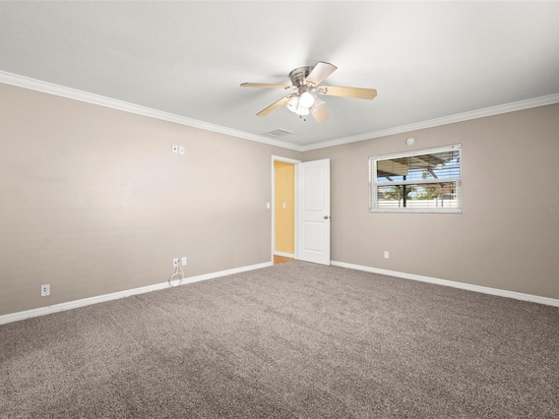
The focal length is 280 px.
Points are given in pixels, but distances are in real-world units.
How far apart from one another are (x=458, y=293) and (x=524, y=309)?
0.65 meters

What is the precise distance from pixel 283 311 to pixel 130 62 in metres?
2.87

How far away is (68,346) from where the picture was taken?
2.19m

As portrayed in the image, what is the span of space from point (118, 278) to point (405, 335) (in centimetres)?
326

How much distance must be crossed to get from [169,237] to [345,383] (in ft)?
9.72

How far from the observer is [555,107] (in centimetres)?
341

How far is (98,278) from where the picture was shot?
3.23m

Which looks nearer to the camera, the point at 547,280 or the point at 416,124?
the point at 547,280

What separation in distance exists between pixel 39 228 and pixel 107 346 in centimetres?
157

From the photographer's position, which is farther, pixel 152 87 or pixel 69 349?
pixel 152 87

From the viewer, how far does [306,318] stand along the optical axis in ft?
9.38

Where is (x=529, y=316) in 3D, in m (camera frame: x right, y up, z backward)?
(2.60, -1.11, -3.04)

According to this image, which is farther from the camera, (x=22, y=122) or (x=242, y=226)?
(x=242, y=226)

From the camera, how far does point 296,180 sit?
5981 mm

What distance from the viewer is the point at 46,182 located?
2.85 m

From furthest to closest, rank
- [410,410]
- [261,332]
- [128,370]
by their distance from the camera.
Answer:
1. [261,332]
2. [128,370]
3. [410,410]

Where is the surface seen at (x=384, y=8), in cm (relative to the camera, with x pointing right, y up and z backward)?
(68, 131, -185)

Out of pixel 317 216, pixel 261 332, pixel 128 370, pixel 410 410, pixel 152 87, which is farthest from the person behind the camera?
pixel 317 216

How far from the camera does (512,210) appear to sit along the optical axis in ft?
12.1

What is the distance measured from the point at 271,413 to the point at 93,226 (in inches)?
112

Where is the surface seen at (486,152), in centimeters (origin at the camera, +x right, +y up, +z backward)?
(275, 76, -386)

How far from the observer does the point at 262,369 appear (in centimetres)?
195

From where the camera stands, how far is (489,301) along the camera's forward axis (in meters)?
3.49
